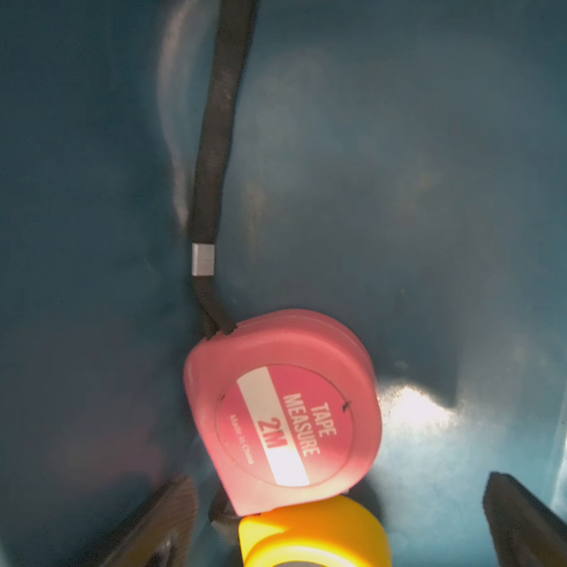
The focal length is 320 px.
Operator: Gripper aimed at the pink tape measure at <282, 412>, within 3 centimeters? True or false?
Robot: True.
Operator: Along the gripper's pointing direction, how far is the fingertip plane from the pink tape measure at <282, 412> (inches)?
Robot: 0.6 inches.
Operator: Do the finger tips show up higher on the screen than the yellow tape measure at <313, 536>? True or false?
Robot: True.
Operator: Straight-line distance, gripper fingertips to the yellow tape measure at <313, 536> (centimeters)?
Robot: 3.8 centimeters.
